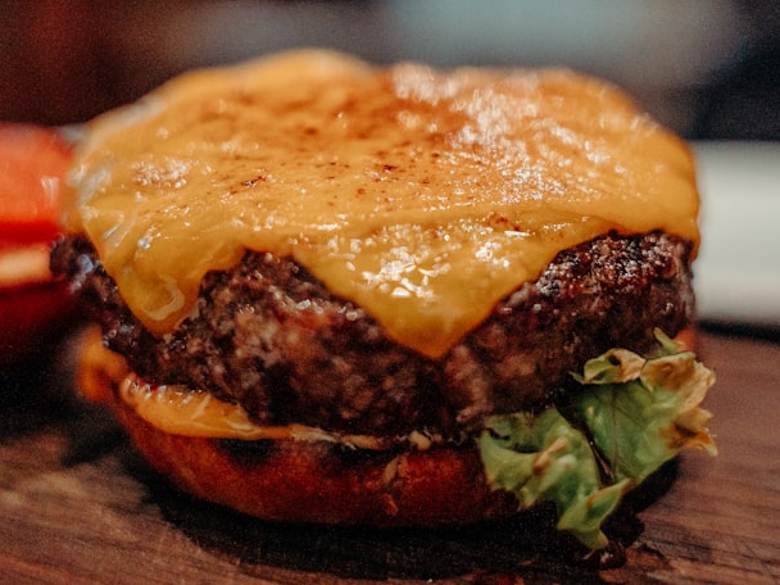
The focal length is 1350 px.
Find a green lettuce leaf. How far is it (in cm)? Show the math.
Position in the image: (602, 436)
Opposite edges: (497, 488), (712, 372)
Apparent span = √((712 − 497)² + (488 − 372)²) = 244 px
Real span ≈ 4.0 cm
Depth = focal length × real span ÷ apparent span = 1350 × 4.0 ÷ 244 = 22.1 cm
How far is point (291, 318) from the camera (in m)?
0.214
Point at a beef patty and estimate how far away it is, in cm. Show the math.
Position in the image: (381, 376)
Opposite edges: (114, 350), (689, 320)
Apparent span = √((689 − 114)² + (350 − 320)²) = 576 px
Real span ≈ 9.3 cm
Depth = focal length × real span ÷ apparent span = 1350 × 9.3 ÷ 576 = 21.8 cm
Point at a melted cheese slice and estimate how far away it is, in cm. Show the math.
Position in the image: (370, 184)
Opposite edges: (72, 189), (693, 173)
Apparent span = √((693 − 72)² + (189 − 173)²) = 621 px
Real span ≈ 10.9 cm
Depth = focal length × real span ÷ apparent span = 1350 × 10.9 ÷ 621 = 23.7 cm
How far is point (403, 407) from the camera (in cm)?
21.7
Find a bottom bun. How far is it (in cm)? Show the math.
Position in the image: (307, 471)
Opposite edges: (84, 390), (515, 509)
Apparent span = √((515 − 84)² + (509 − 390)²) = 447 px
Real span ≈ 7.4 cm
Depth = focal length × real span ÷ apparent span = 1350 × 7.4 ÷ 447 = 22.3 cm
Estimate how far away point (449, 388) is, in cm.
21.6
